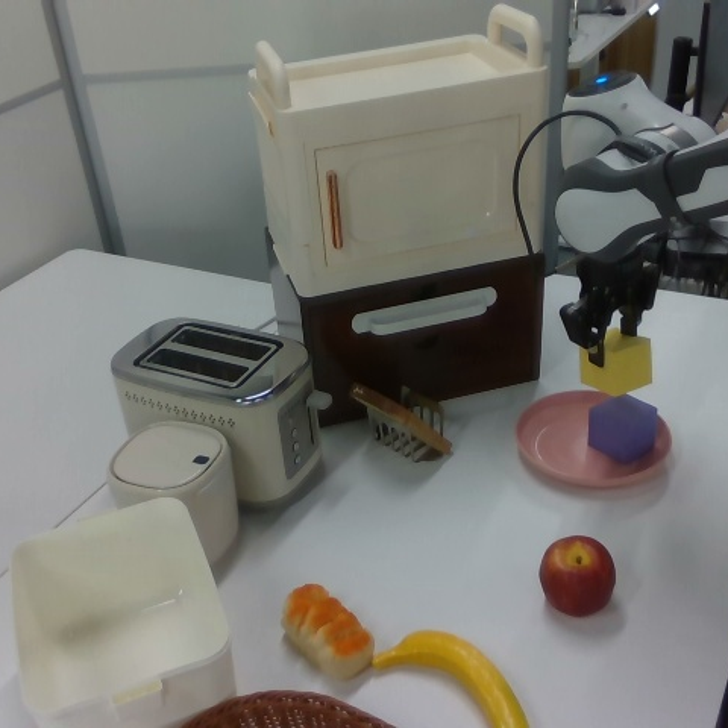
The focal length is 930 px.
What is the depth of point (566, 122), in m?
0.969
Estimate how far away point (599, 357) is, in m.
1.139
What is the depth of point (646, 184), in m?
0.814
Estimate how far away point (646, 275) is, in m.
1.124
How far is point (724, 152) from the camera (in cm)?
74.6
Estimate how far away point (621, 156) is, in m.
0.878
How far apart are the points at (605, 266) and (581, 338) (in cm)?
9.9
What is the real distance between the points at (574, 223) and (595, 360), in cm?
29.6
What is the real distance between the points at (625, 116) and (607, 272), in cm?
19.2
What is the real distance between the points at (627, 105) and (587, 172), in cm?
10.4
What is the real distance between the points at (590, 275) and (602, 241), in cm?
19.0
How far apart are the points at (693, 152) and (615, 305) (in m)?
0.338
